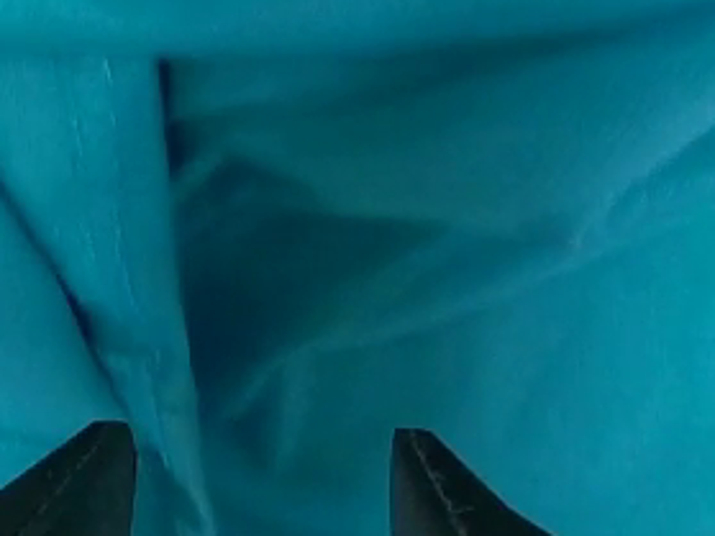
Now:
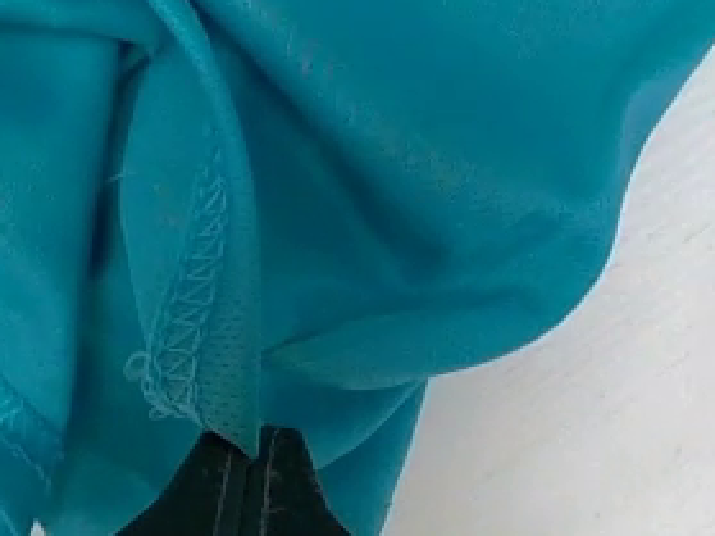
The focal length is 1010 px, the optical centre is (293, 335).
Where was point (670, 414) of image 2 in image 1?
out of view
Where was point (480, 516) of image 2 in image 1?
out of view
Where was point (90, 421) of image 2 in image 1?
out of view
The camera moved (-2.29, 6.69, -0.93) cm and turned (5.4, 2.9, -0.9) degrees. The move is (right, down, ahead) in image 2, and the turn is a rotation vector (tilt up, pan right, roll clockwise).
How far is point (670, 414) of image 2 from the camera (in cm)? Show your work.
Match in image 1: out of view, so can't triangulate
Estimated depth ≈ 24.5 cm
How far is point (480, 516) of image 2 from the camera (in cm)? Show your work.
Match in image 1: out of view, so can't triangulate
Estimated depth ≈ 25.2 cm
